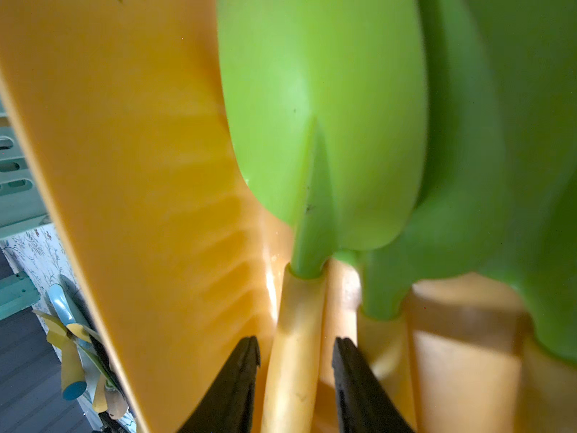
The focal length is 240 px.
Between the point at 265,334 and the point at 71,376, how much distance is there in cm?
39.3

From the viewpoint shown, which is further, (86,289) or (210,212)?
(210,212)

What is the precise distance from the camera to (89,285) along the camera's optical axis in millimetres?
70

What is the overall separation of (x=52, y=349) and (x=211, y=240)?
0.804 meters

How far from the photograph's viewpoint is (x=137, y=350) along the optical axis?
83 millimetres

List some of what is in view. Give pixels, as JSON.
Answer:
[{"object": "yellow handle", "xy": [295, 375]}]

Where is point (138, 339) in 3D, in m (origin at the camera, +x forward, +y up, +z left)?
(0.083, -0.038, 0.049)

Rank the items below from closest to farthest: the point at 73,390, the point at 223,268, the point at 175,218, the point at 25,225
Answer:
the point at 175,218, the point at 223,268, the point at 25,225, the point at 73,390

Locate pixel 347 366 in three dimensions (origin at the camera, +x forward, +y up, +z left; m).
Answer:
(0.078, -0.045, -0.019)

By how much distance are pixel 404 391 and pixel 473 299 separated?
0.035m

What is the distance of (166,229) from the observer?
8.5 cm

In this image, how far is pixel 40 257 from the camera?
1.216 feet

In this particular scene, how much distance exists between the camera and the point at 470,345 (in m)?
0.078

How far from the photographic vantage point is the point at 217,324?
0.108 meters

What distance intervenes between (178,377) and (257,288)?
0.045 metres

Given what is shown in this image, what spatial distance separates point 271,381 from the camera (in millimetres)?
90

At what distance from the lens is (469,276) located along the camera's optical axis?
0.235ft

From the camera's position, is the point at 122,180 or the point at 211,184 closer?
the point at 122,180
